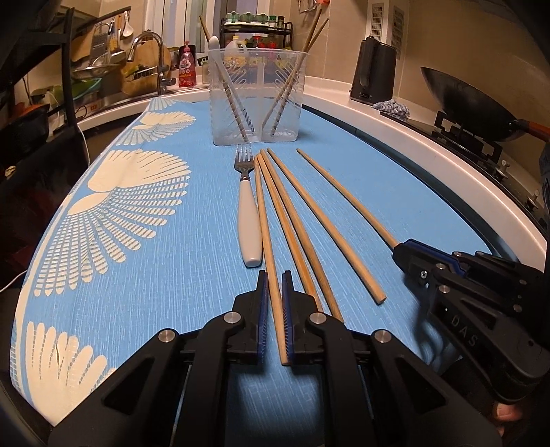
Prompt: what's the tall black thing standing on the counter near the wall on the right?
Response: looks like an electric kettle

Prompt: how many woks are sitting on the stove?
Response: just one

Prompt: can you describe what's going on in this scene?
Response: a black gripper is reaching over a kitchen counter covered with a blue patterned mat, where some wooden chopsticks and a fork are laid out. a clear container holding more utensils stands behind them. there's a sink on the left and a stove on the right.

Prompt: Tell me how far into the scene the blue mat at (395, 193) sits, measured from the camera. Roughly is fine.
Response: approx. 23 centimetres

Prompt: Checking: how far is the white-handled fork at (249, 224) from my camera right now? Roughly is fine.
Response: approx. 16 centimetres

